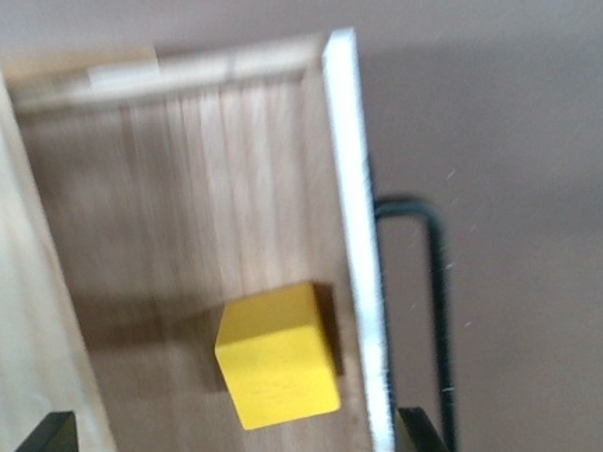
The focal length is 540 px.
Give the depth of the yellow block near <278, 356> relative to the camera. 24.9 cm.
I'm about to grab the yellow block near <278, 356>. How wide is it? 5.1 cm.
